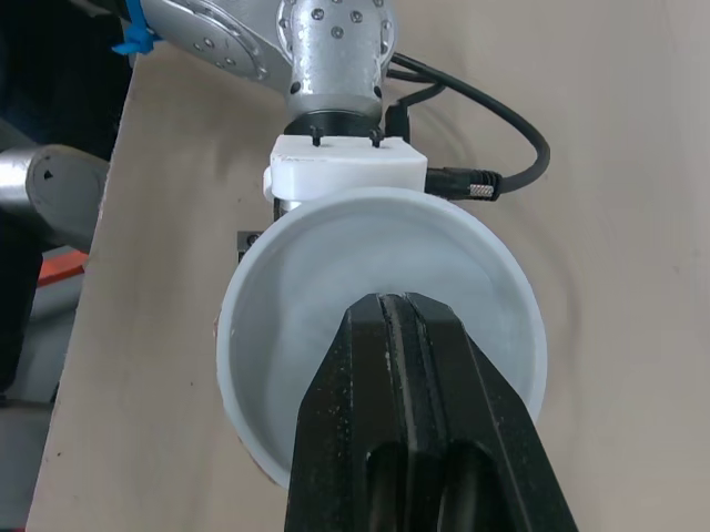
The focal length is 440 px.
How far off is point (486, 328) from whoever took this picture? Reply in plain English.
Somewhere near 3.9 inches.
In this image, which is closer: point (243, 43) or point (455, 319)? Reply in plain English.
Point (455, 319) is closer.
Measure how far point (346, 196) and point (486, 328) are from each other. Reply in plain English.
It's about 1.7 inches.
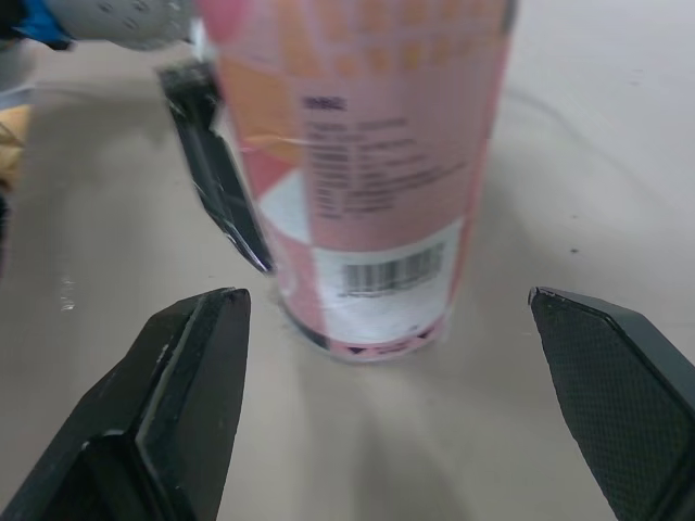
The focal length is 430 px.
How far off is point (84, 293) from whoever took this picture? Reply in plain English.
Somewhere near 6.2 inches.
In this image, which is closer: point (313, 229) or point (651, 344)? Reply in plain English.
Point (651, 344) is closer.
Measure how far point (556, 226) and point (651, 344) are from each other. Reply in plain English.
It's about 4.6 inches.
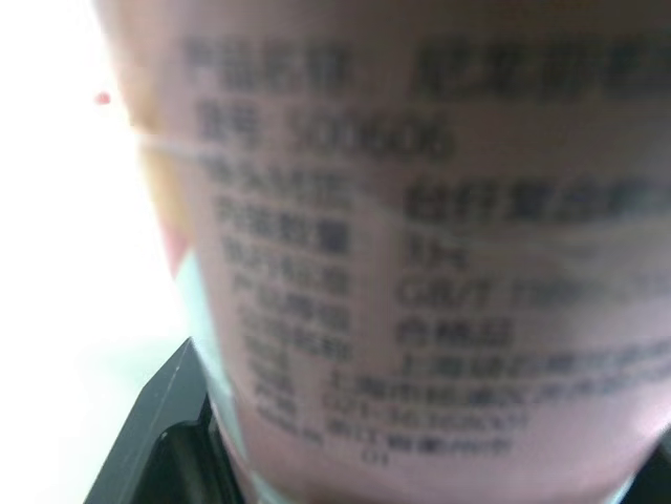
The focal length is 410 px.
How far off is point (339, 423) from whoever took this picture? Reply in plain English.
Somewhere near 2.4 inches.
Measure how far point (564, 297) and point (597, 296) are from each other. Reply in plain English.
It's about 0.2 inches.
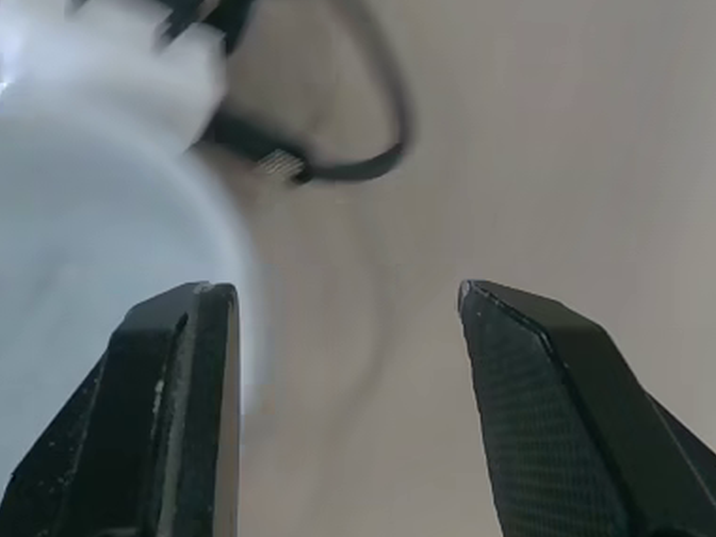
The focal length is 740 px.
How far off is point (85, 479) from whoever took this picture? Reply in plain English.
Somewhere near 2.3 inches.
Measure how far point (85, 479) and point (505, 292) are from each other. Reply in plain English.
It's about 2.2 inches.
